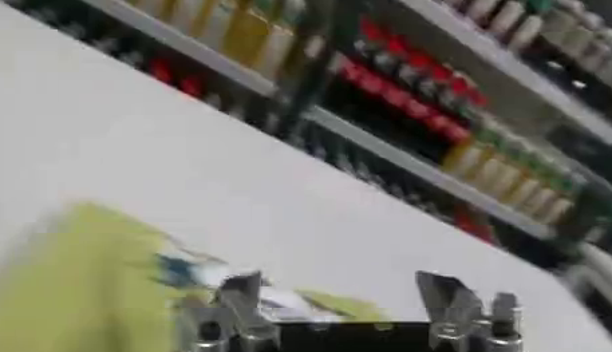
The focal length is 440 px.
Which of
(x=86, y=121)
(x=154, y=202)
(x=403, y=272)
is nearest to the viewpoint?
(x=154, y=202)

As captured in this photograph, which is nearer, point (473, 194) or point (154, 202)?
point (154, 202)

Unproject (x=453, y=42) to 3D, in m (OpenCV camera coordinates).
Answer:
(0.459, -0.417, 1.361)

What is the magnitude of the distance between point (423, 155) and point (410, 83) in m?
0.218

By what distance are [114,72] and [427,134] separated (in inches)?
34.84

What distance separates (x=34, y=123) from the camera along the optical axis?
35.5cm

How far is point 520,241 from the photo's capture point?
153.4cm

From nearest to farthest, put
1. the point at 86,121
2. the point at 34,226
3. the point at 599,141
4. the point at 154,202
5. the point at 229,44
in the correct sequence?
the point at 34,226, the point at 154,202, the point at 86,121, the point at 229,44, the point at 599,141

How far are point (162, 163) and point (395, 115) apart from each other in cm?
85.7

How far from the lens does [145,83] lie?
1.731 feet

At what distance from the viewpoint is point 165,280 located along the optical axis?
0.293 meters

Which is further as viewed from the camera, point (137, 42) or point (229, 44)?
point (137, 42)

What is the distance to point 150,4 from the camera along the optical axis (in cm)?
97.8

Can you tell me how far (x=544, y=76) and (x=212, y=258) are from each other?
114.0 cm

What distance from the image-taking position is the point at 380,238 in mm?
526

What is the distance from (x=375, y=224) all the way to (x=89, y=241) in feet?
1.150

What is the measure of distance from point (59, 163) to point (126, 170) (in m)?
0.052

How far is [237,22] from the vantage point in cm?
102.3

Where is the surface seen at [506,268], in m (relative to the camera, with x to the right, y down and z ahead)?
(0.317, 0.145, 0.688)

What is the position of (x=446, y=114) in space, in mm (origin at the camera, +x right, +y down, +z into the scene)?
(378, -166, 1176)

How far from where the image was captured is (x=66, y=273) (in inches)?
10.14

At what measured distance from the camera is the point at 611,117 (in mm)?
1286
